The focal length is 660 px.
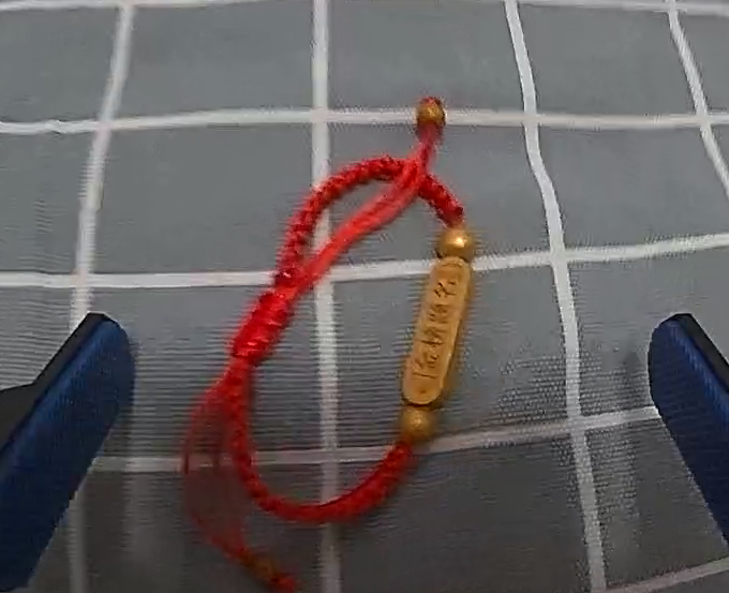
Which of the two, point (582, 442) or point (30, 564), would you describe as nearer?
point (30, 564)

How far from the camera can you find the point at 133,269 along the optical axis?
0.426 ft

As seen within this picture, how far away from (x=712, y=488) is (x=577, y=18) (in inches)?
4.87

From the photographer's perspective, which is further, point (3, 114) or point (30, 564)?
point (3, 114)

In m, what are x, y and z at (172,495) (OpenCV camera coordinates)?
(-0.036, 0.039, 0.119)

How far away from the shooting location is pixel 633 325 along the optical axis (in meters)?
0.134

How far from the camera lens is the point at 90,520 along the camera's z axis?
11.5cm

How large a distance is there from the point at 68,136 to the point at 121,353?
0.180 feet

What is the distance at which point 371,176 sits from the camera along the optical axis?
5.45 inches

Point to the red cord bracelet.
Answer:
(346, 335)

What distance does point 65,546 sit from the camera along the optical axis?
113 mm

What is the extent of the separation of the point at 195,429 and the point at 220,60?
0.084m

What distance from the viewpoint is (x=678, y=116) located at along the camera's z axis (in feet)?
0.493

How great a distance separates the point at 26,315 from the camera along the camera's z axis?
0.409 feet

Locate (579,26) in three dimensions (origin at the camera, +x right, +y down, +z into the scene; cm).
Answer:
(5.7, -6.9, 15.6)

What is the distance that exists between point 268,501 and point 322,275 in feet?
0.151

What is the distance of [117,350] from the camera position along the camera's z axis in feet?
0.373
